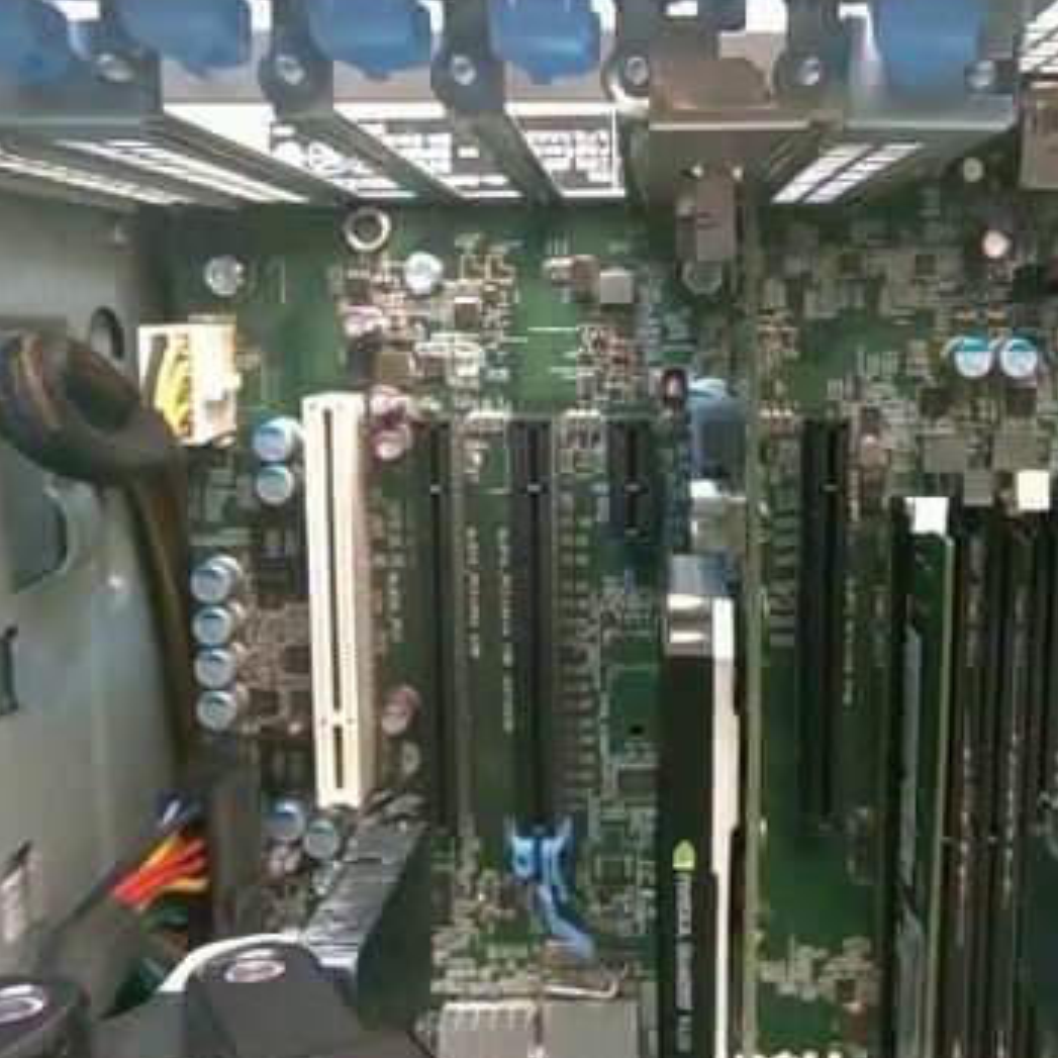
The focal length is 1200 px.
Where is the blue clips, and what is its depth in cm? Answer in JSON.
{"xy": [356, 31], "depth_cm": 12.7}
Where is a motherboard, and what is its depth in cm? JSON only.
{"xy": [917, 374], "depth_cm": 25.4}
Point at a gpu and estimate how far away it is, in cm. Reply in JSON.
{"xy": [698, 829], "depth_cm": 19.1}
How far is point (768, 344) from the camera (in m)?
0.25
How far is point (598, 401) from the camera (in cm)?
25.4
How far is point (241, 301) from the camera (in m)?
0.25
